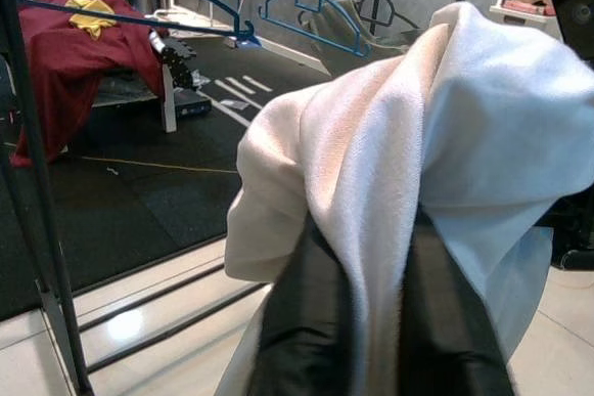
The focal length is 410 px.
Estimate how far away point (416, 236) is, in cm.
7.3
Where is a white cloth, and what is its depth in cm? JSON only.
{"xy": [487, 123], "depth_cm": 8.4}
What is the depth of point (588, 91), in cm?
8.9
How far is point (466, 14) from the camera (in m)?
0.09
